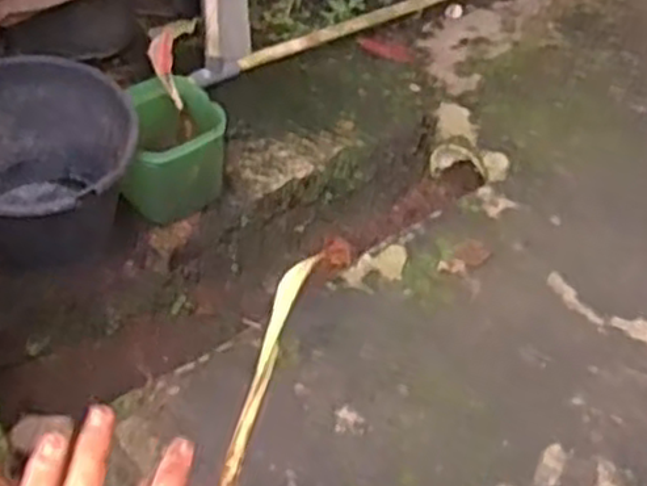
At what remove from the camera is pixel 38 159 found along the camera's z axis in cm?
135.0

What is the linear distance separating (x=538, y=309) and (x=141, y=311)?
58.2 centimetres

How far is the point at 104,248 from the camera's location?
128.0 cm

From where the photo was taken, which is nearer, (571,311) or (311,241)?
(571,311)

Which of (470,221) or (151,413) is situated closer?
(151,413)

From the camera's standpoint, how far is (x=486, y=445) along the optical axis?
3.553ft

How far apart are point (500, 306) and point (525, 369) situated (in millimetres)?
108

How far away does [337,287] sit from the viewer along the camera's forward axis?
4.129 feet

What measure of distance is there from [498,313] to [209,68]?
2.113 feet

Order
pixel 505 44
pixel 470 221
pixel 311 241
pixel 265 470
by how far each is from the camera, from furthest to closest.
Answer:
pixel 505 44, pixel 311 241, pixel 470 221, pixel 265 470

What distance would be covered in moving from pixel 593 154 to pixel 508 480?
0.65 metres

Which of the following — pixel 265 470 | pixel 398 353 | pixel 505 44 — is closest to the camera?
pixel 265 470

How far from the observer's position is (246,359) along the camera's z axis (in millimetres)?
1141

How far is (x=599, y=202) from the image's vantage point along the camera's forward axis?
139.4cm

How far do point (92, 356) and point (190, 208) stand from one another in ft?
0.87

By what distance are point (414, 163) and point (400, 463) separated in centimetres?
67.0

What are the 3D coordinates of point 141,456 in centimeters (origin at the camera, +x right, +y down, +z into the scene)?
(-22.1, 25.8, 106.1)

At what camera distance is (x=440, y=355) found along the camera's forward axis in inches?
46.31

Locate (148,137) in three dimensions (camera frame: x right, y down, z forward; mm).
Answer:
(-273, -165, 1386)

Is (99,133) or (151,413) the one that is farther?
(99,133)

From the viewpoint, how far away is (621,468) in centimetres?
107.0

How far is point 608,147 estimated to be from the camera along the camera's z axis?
4.873 ft

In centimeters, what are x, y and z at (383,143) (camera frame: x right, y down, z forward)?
(10.4, -17.1, 153.7)
